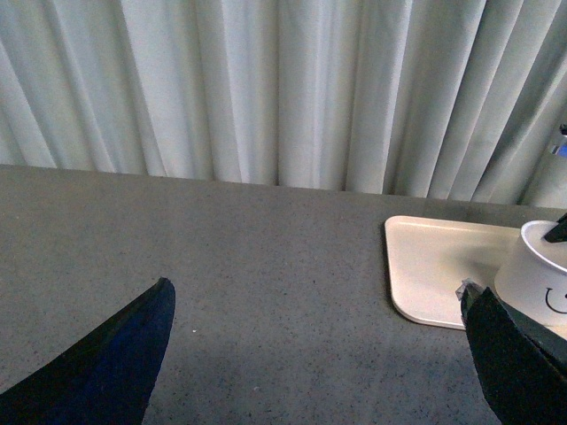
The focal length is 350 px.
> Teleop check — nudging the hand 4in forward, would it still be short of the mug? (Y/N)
Y
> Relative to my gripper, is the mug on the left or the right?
right
